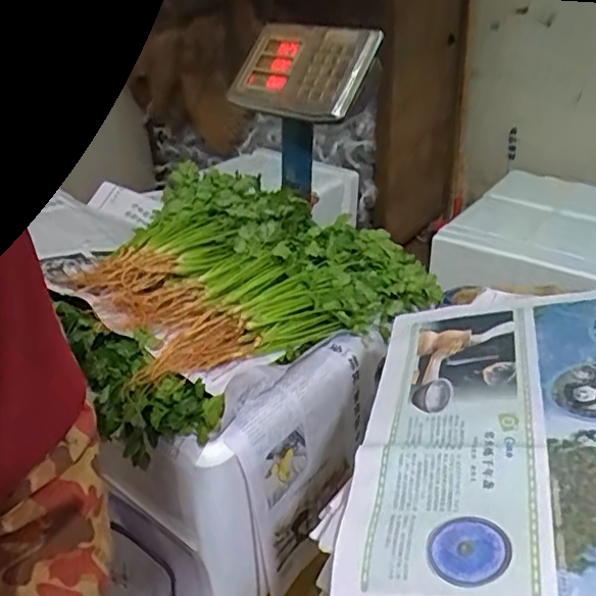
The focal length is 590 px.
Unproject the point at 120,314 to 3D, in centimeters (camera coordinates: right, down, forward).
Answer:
(-19.0, 1.8, 63.0)

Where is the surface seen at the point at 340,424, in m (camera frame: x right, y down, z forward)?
(0.048, 0.144, 0.671)

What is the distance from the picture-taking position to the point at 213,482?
1.806 feet

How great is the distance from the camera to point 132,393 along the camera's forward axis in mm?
549

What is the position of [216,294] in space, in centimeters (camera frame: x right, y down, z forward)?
(-9.4, -0.4, 67.9)

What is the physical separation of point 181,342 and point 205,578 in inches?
9.63

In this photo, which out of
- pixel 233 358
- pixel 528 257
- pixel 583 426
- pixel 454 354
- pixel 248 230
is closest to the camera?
pixel 583 426

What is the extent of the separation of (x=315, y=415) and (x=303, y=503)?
113 millimetres

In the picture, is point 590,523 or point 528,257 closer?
point 590,523

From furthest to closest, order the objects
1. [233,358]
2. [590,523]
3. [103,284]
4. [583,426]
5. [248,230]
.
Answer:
[248,230] > [103,284] > [233,358] > [583,426] > [590,523]

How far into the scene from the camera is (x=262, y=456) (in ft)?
1.897

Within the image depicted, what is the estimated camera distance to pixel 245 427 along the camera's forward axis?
0.581 metres

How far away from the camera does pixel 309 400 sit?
61.9 cm

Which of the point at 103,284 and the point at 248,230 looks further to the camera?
the point at 248,230

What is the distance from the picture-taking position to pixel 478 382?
45.3 cm

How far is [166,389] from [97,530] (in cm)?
18.1

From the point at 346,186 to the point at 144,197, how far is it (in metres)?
1.318

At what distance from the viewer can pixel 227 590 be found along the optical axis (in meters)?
0.613

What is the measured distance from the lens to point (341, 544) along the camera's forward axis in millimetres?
363

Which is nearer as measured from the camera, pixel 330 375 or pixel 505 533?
pixel 505 533

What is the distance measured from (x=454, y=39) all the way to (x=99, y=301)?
79.38 inches

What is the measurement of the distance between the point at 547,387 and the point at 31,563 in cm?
35.4

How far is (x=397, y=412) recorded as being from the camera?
44.8 centimetres
